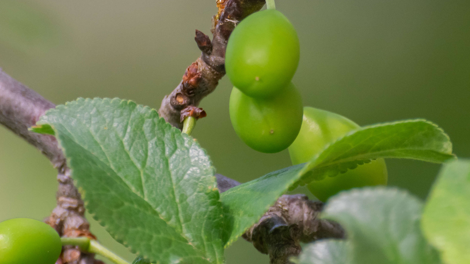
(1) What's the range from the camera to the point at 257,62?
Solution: About 14.6 centimeters.
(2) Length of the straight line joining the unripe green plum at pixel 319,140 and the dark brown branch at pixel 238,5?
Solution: About 3.3 centimeters.
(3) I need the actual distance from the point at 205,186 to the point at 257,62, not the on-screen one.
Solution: About 2.7 centimeters.
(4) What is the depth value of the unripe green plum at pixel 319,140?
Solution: About 17.1 centimeters.
